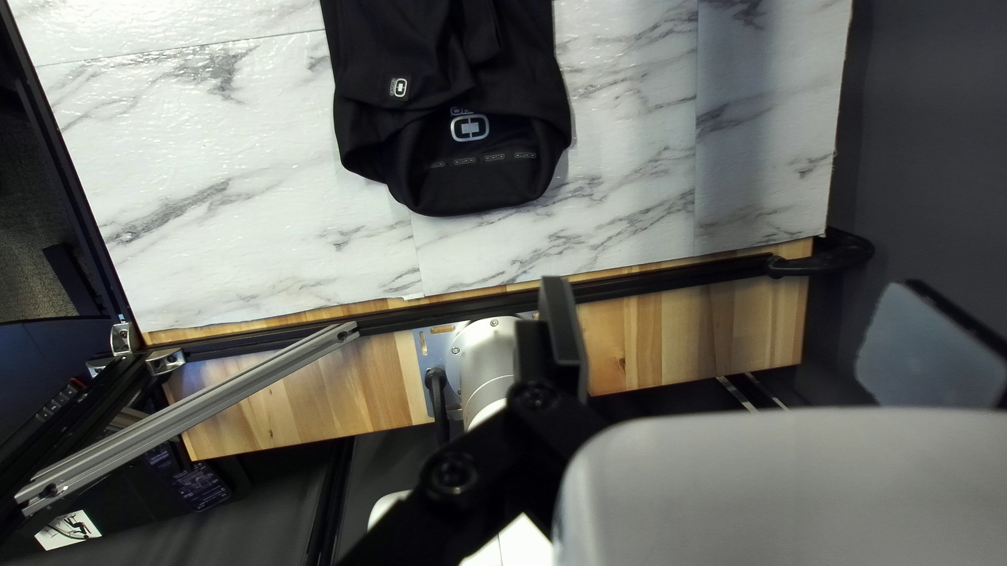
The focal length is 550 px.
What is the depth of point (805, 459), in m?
0.07
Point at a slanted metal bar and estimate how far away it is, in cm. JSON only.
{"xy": [110, 453], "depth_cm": 42.7}
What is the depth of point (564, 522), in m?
0.07
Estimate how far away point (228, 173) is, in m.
0.54
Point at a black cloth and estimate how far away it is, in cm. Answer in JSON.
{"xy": [452, 107], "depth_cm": 51.5}
